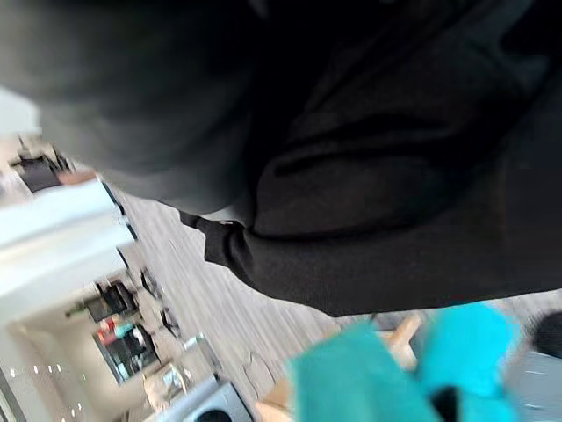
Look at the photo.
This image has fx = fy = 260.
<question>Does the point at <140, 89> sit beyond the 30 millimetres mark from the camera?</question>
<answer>yep</answer>
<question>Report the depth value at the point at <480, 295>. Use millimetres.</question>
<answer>87 millimetres</answer>
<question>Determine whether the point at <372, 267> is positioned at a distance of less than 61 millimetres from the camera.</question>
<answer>nope</answer>
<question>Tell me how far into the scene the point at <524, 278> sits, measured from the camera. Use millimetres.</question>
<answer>80 millimetres</answer>
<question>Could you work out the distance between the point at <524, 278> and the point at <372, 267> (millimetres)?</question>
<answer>44 millimetres</answer>
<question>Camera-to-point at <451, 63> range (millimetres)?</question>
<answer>87 millimetres</answer>
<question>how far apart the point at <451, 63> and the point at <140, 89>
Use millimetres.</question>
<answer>96 millimetres</answer>
